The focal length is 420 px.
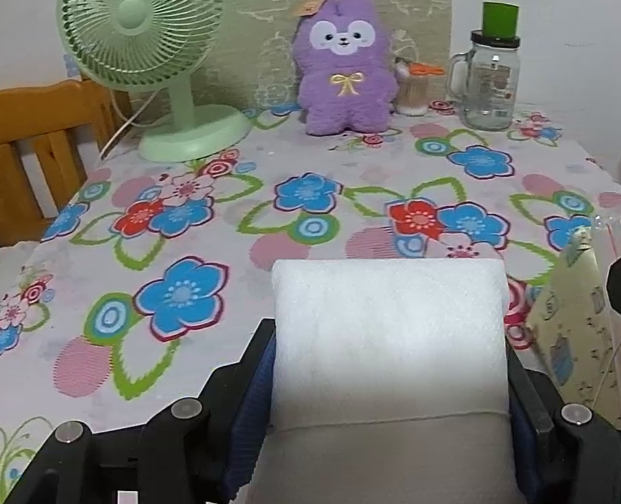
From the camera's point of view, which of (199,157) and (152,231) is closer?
(152,231)

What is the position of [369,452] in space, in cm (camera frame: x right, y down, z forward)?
(1.1, 4.4, 8.3)

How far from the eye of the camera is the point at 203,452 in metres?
0.073

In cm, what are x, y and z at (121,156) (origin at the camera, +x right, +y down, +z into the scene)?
(-28.9, -13.5, 57.2)

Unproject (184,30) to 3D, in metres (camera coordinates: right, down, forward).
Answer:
(-0.150, -0.242, 0.406)

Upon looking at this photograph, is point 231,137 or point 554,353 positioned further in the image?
point 231,137

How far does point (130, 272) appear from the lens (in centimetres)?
36.7

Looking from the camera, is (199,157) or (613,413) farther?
(199,157)

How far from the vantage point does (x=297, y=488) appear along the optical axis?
0.082m

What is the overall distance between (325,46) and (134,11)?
0.879ft

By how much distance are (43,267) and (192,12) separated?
1.044 feet

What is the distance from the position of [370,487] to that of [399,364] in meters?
0.030

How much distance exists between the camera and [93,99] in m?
0.617

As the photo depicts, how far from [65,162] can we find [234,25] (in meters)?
0.418

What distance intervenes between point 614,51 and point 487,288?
80.2 cm

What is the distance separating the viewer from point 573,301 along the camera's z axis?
20.1 centimetres

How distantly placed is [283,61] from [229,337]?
49.6cm

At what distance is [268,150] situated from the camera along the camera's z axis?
538mm

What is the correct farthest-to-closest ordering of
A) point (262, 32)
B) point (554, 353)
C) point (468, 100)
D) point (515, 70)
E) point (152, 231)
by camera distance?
point (262, 32), point (468, 100), point (515, 70), point (152, 231), point (554, 353)

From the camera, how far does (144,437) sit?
0.071m

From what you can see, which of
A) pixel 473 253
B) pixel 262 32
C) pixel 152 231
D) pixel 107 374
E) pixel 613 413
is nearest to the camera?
pixel 613 413

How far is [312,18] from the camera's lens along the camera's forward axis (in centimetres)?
53.9

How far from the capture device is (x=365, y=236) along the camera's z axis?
38.1 centimetres
